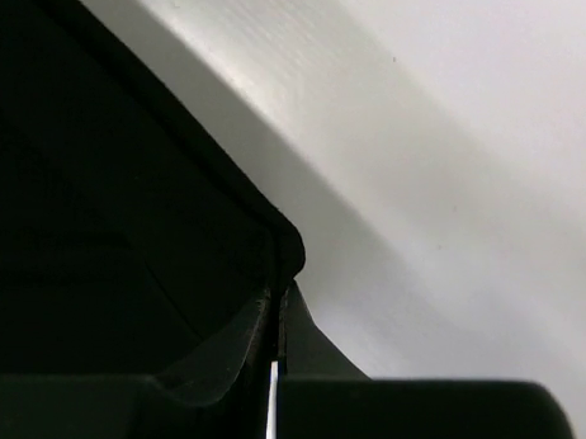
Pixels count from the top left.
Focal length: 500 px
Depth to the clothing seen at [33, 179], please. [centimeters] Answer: Looks like 25.5cm.
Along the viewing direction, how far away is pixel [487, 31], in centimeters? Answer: Close to 25.1cm.
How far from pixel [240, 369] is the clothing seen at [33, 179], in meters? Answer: I'd say 0.218m.
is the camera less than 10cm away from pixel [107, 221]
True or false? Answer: false
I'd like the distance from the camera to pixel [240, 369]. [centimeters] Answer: I'd say 8.1cm.
